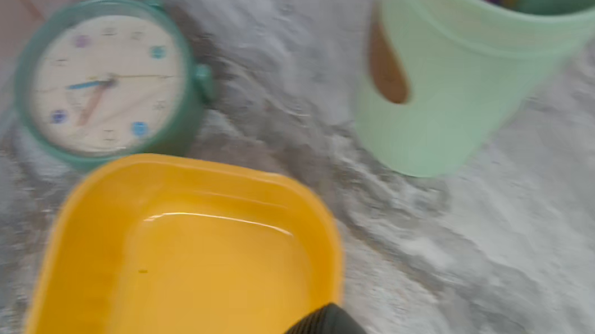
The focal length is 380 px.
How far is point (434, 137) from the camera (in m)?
0.234
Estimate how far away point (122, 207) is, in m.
0.253
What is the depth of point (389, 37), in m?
0.193
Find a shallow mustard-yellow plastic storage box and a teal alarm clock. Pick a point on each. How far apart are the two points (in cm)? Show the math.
Shallow mustard-yellow plastic storage box: at (193, 254), depth ≈ 27.4 cm
Teal alarm clock: at (114, 91), depth ≈ 26.7 cm
Difference in the image plane ≈ 12.1 cm
Depth difference = 27.4 - 26.7 = 0.7 cm
Straight-line distance = √(difference in the image plane² + depth difference²) = √(12.1² + 0.7²) = 12.1 cm
